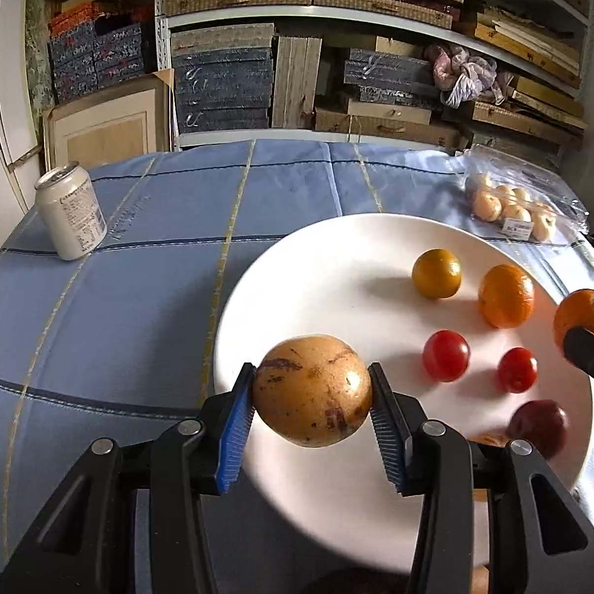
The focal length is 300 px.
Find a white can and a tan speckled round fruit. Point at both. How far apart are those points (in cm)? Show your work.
White can: at (66, 199), depth ≈ 19.8 cm
Tan speckled round fruit: at (312, 385), depth ≈ 9.5 cm
Offset across the image ≈ 25.3 cm
Depth offset = 19.8 − 9.5 = 10.3 cm
Total distance = √(offset across the image² + depth offset²) = √(25.3² + 10.3²) = 27.3 cm
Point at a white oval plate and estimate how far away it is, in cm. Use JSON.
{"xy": [337, 277], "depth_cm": 22.7}
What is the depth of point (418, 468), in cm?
6.5
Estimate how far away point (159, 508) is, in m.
0.046
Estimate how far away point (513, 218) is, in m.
0.296
